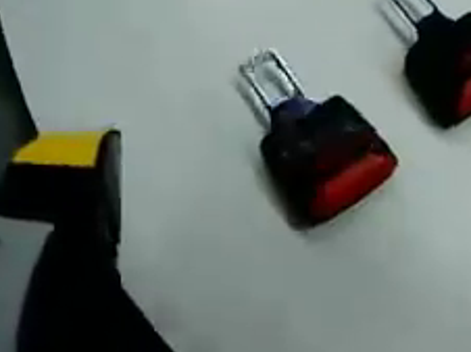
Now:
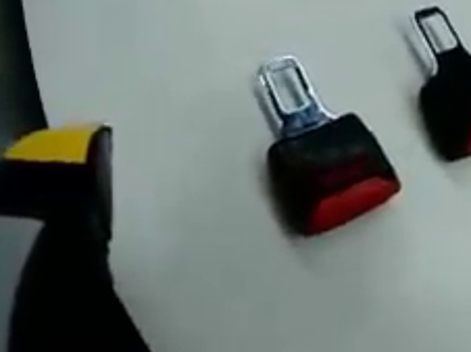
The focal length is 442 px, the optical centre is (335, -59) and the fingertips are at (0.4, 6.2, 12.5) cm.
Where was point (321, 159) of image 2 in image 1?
[314, 145]
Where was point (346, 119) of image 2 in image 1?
[333, 102]
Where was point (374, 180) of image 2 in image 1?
[370, 158]
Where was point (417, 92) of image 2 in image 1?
[401, 64]
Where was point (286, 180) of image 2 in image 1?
[283, 171]
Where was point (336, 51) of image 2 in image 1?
[315, 35]
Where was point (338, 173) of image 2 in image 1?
[334, 157]
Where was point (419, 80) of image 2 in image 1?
[401, 51]
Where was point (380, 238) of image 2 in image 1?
[384, 216]
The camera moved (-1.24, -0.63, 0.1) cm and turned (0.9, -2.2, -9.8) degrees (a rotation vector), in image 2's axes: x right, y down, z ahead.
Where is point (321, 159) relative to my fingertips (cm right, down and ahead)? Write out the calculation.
Same point in image 1: (314, 145)
Lens distortion: too large to triangulate
Estimated depth: about 17.4 cm
Right of the camera: about -0.6 cm
Down from the camera: about 9.4 cm
Offset = (right, down, depth) - fingertips = (-0.6, 9.4, 17.4) - (0.4, 6.2, 12.5) = (-1.0, 3.2, 4.9) cm
If I closed now, would that point be between the fingertips? no
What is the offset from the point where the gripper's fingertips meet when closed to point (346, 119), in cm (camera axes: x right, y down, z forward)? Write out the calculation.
Same point in image 1: (333, 102)
Lens distortion: too large to triangulate
Estimated depth: about 19.2 cm
Right of the camera: about 0.5 cm
Down from the camera: about 8.2 cm
Offset = (right, down, depth) - fingertips = (0.5, 8.2, 19.2) - (0.4, 6.2, 12.5) = (0.1, 2.0, 6.7) cm
If I closed now, would that point be between the fingertips? no
